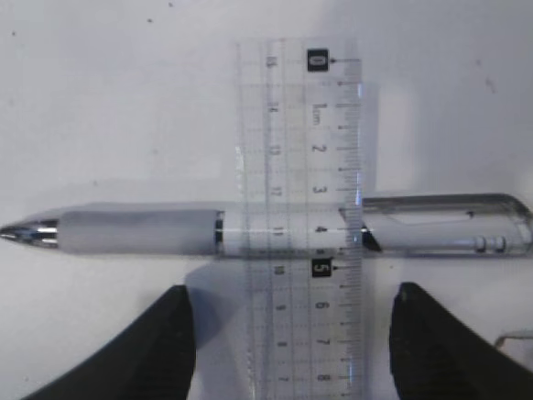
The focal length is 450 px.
How much should the claw move across and up or down to aim at the grey-grip pen at pixel column 137, row 230, in centimeters? Answer in JSON. Count right and down as positive.
Answer:
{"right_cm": -3.8, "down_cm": -2.0}
